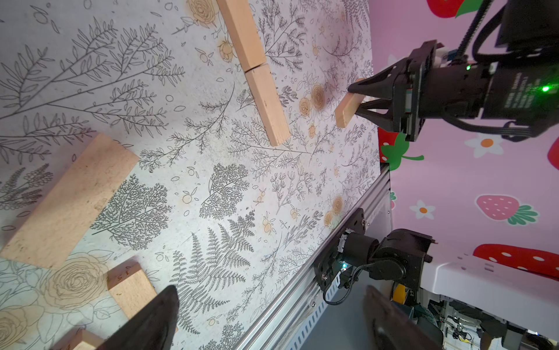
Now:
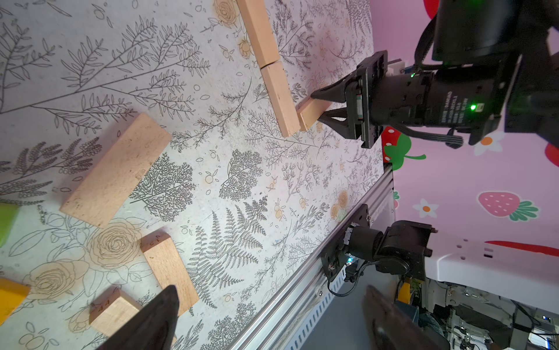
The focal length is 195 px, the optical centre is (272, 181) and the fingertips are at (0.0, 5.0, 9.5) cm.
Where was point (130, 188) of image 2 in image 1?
[88, 220]
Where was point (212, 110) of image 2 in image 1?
[188, 123]
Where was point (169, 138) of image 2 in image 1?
[135, 159]
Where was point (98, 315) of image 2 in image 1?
out of view
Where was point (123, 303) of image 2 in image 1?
[85, 348]
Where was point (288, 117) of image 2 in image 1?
[276, 124]
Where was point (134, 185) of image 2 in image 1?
[94, 216]
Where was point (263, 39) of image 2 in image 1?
[247, 40]
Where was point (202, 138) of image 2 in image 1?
[177, 155]
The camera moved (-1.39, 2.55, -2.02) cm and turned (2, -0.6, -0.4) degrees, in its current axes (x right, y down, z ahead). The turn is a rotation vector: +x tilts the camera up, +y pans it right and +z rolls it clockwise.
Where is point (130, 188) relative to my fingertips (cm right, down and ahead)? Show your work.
Match in image 1: (88, 220)
Lens distortion: small
Without the rotation = (88, 220) rotated by (-2, 0.6, 0.4) degrees = (90, 225)
Shift in x = 90 − 130 = -40 px
Pixels from centre = 90 − 272 = -182 px
Depth = (focal length × move right − pixels from centre × move ahead) ÷ shift = (195 × (-1.39) − (-182) × (-2.02)) ÷ (-40) = (-271.05 − 367.64) ÷ (-40) = -638.69 ÷ (-40) = 16.0 cm
Right of the camera = (x − centre x) × depth ÷ focal length = (130 − 272) × 16.0 ÷ 195 = -11.7 cm
Down from the camera = (y − centre y) × depth ÷ focal length = (188 − 181) × 16.0 ÷ 195 = 0.6 cm
From the fingertips = (right, down, depth) − fingertips = (-11.7, 0.6, 16.0) − (0.0, 5.0, 9.5) = (-11.7, -4.4, 6.5) cm
Between the fingers? no
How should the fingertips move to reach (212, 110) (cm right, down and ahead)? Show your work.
Match in image 1: (188, 123)
Lens distortion: small
Without the rotation = (188, 123) rotated by (-2, 0.6, 0.4) degrees = (192, 130)
Shift in x = 192 − 212 = -20 px
Pixels from centre = 192 − 272 = -80 px
Depth = (focal length × move right − pixels from centre × move ahead) ÷ shift = (195 × (-1.39) − (-80) × (-2.02)) ÷ (-20) = (-271.05 − 161.6) ÷ (-20) = -432.65 ÷ (-20) = 21.6 cm
Right of the camera ≈ -6.7 cm
Down from the camera ≈ -7.3 cm
From the fingertips = (right, down, depth) − fingertips = (-6.7, -7.3, 21.6) − (0.0, 5.0, 9.5) = (-6.7, -12.3, 12.1) cm
Between the fingers? no
